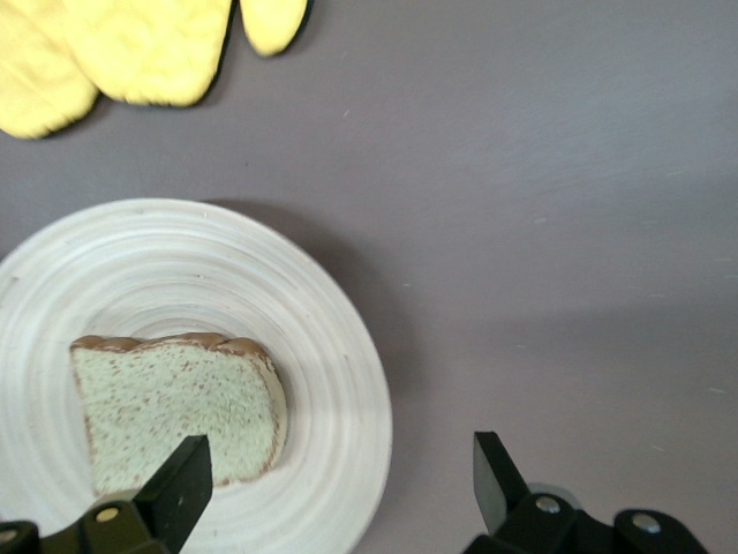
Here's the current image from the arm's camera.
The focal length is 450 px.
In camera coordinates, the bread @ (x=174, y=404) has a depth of 29.9 cm.
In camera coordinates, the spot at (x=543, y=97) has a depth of 29.4 cm.
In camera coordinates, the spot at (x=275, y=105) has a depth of 30.9 cm.
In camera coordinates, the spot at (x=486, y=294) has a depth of 32.0 cm.
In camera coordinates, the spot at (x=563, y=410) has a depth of 32.9 cm.
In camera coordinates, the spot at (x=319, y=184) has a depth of 31.6 cm.
